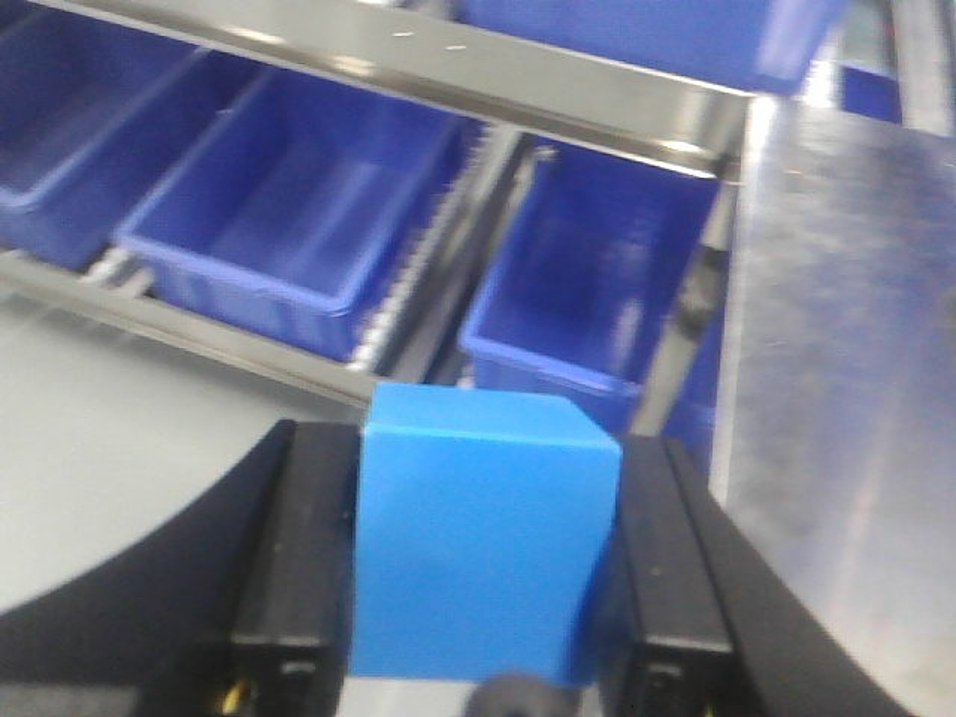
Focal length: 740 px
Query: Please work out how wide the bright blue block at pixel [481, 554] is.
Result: 3.3cm
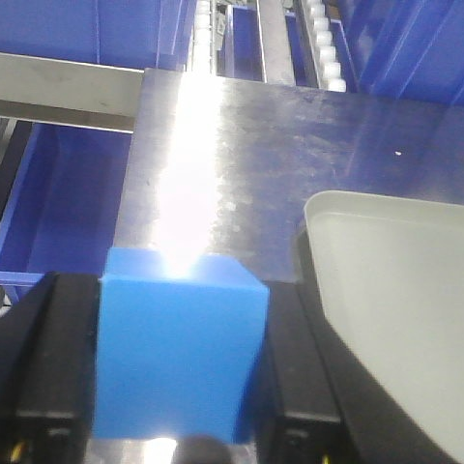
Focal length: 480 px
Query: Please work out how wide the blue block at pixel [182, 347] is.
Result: 3.3cm
